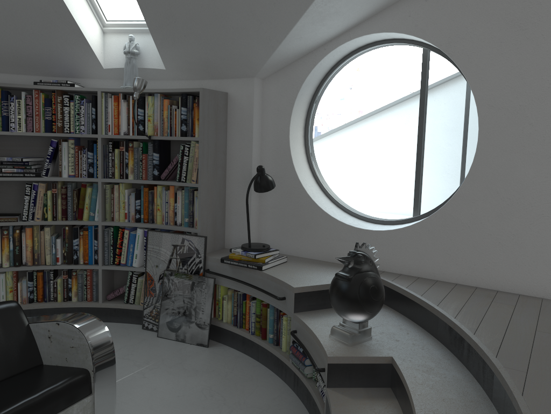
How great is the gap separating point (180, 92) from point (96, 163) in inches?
38.8

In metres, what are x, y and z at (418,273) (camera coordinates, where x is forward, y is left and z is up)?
(3.48, -1.04, -0.59)

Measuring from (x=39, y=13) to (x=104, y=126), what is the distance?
98cm

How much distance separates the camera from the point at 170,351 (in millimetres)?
3711

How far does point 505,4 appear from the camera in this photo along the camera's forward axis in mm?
3060

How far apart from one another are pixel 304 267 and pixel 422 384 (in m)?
1.53

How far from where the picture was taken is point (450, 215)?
3.33 meters

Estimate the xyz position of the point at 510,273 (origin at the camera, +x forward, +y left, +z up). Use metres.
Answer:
(3.15, -1.56, -0.53)

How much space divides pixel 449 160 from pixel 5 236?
126 feet

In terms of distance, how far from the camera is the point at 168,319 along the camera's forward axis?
12.9ft

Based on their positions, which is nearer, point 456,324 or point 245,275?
point 456,324

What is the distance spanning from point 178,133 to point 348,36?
5.23 feet

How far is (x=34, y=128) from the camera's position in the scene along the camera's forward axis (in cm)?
403

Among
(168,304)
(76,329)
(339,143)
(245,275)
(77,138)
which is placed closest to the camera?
(76,329)

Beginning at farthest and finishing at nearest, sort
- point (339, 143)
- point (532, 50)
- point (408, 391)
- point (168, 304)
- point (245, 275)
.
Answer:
point (339, 143) > point (168, 304) > point (245, 275) > point (532, 50) > point (408, 391)

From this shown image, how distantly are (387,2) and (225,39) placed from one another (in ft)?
3.99

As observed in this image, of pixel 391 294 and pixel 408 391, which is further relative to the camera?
pixel 391 294

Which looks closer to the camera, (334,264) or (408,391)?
(408,391)

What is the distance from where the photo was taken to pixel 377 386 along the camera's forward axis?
2547mm

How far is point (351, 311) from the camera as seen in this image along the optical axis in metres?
2.62

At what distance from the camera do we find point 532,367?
2071 millimetres

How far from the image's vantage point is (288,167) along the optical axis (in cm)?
399

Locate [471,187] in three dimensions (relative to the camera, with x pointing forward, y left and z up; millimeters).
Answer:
(3244, -1334, 33)
